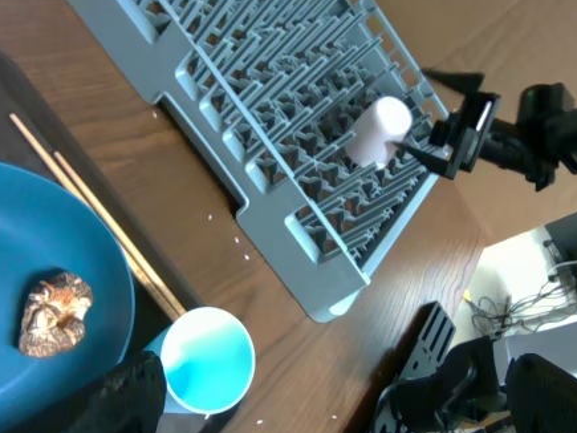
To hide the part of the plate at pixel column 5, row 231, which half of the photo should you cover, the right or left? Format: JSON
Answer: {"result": "left"}
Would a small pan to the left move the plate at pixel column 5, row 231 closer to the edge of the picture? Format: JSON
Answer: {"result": "no"}
